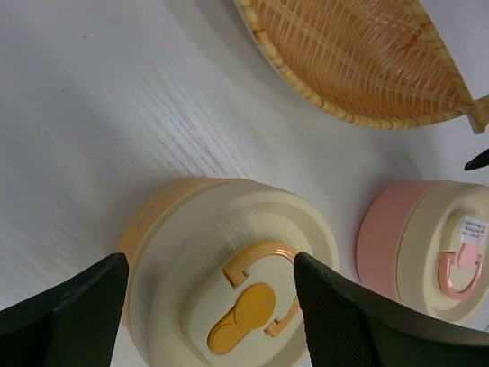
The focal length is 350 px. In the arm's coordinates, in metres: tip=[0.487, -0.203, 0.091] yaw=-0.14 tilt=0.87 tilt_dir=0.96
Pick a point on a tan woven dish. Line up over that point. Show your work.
Tan woven dish: at (372, 62)
Spot straight below the gripper: (201, 259)
Error right in the picture: about 0.172 m
Error up in the picture: about 0.121 m
Picture right, in the arm's axes = (cos(yaw), sin(yaw)) = (cos(-0.14), sin(-0.14)) = (0.990, -0.140)
Picture up, in the arm's axes = (-sin(yaw), cos(yaw)) = (0.140, 0.990)
Move = error right * picture right + error up * picture up = 0.172 * (0.990, -0.140) + 0.121 * (0.140, 0.990) = (0.187, 0.096) m
Goal = tip + move = (0.487, -0.203) + (0.187, 0.096) = (0.674, -0.107) m
Length of the move = sqrt(0.187^2 + 0.096^2) = 0.210 m
Lined up to begin with (within 0.02 m)? 0.210 >= 0.02, so no
